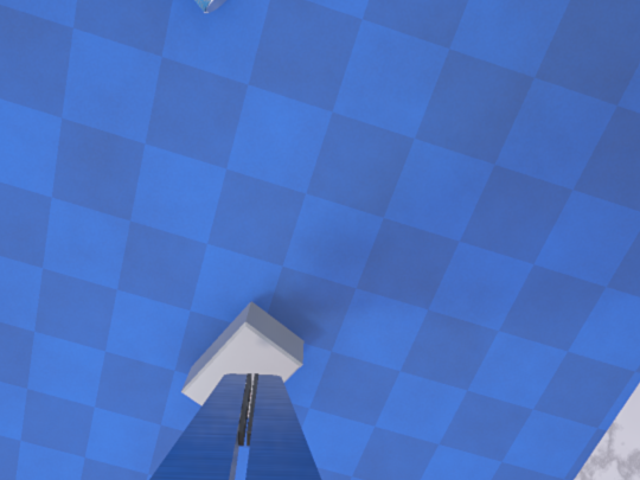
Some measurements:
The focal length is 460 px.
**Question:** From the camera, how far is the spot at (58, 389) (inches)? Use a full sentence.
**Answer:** The range from the camera to the spot at (58, 389) is 7.8 inches.

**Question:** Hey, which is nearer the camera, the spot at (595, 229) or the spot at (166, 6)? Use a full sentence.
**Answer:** In the comparison between the spot at (595, 229) and the spot at (166, 6), the closer to the camera is the spot at (166, 6).

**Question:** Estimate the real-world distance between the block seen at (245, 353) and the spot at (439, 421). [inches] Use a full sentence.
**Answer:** The actual distance between the block seen at (245, 353) and the spot at (439, 421) is close to 3.7 inches.

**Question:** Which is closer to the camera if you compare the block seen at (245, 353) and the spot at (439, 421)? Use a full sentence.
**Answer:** Looking at the block seen at (245, 353) and the spot at (439, 421), what sits nearer the lens is the block seen at (245, 353).

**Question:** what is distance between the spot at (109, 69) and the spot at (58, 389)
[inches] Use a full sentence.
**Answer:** The segment joining the spot at (109, 69) and the spot at (58, 389) has a length of 5.5 inches.

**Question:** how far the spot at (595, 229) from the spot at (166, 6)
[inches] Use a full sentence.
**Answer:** The segment joining the spot at (595, 229) and the spot at (166, 6) has a length of 6.7 inches.

